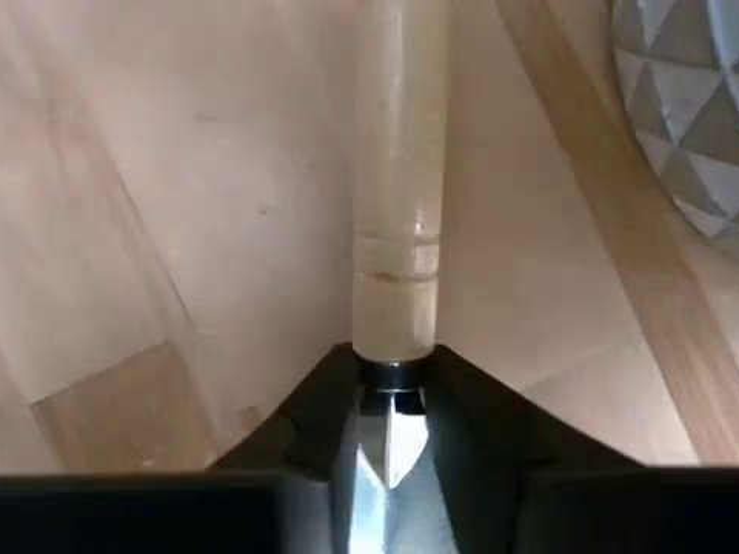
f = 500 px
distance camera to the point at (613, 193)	10.6 centimetres
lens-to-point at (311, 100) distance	10.5 centimetres
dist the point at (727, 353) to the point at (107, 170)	13.7 centimetres
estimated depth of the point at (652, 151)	10.4 centimetres
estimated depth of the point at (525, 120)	10.5 centimetres
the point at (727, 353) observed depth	10.7 centimetres
